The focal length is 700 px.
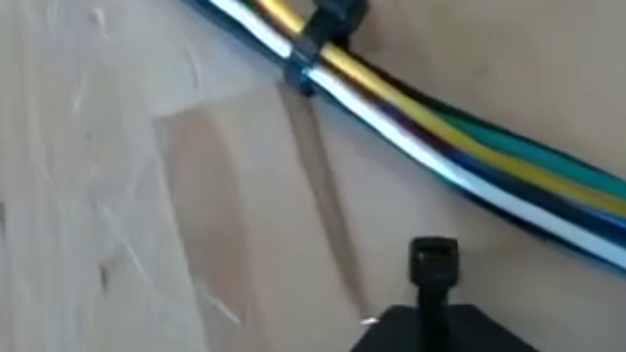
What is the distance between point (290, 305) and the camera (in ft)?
0.306

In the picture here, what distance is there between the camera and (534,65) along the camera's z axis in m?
0.098

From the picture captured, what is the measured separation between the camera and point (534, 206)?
0.302ft

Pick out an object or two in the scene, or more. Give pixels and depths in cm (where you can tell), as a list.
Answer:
- cables [570, 191]
- ziptie [432, 271]: 9.1 cm

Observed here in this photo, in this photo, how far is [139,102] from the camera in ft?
0.337

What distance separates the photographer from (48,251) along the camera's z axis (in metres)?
0.097

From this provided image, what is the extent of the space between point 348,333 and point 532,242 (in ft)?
0.091

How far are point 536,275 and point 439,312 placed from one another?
14 millimetres

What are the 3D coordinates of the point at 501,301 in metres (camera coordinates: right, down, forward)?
(0.025, 0.017, 0.092)

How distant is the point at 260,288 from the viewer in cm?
9.4

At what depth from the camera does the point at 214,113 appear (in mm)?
101

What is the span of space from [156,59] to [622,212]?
0.226 ft

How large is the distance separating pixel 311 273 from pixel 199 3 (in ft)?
0.140

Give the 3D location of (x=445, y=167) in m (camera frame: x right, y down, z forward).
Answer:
(0.018, -0.001, 0.094)

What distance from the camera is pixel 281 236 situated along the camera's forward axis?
0.314ft
